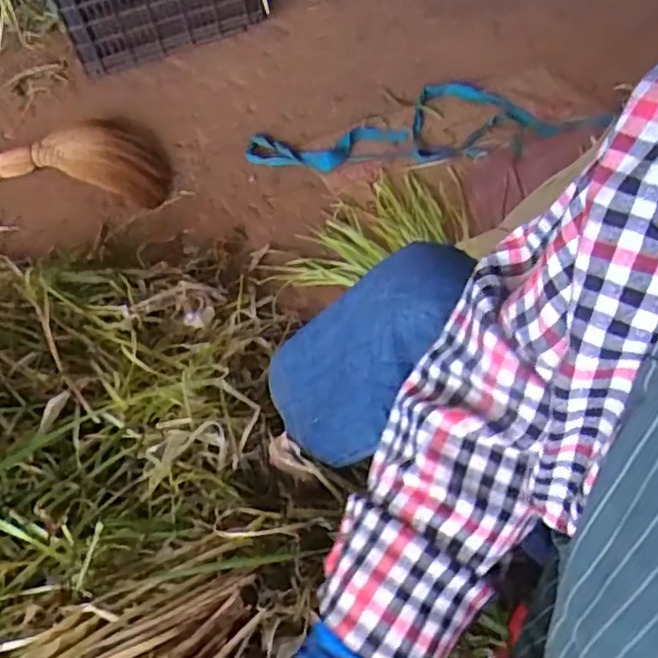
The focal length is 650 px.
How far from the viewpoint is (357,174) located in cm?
124.0

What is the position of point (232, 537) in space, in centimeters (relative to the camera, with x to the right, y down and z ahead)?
(-9.9, 21.4, 66.5)

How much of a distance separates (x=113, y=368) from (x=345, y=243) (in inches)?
17.61

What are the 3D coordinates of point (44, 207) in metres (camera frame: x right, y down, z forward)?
(-0.560, -0.239, 1.277)

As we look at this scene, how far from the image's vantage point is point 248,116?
1403mm

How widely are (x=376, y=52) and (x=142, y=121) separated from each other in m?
0.559

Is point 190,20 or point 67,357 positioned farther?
point 190,20

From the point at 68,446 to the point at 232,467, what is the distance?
0.664 feet

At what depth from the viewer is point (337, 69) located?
1449 millimetres

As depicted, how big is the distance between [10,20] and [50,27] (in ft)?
0.369

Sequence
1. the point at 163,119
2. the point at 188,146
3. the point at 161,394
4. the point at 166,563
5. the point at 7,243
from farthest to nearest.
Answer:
the point at 163,119
the point at 188,146
the point at 7,243
the point at 161,394
the point at 166,563

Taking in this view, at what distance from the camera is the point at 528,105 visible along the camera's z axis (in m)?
1.294

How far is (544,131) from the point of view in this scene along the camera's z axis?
1229 millimetres

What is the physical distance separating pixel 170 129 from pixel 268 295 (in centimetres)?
62.8

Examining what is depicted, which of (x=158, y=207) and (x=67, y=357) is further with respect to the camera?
(x=158, y=207)

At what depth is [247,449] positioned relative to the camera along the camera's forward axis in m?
0.819

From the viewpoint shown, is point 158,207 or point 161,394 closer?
point 161,394

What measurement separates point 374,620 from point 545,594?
171mm

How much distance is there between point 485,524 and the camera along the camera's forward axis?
1.226 feet

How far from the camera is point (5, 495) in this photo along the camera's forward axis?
739 mm

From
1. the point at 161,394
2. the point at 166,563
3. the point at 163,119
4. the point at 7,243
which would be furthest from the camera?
the point at 163,119

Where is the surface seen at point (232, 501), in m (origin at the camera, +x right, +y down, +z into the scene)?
(-0.111, 0.198, 0.745)

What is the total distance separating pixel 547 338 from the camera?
323mm
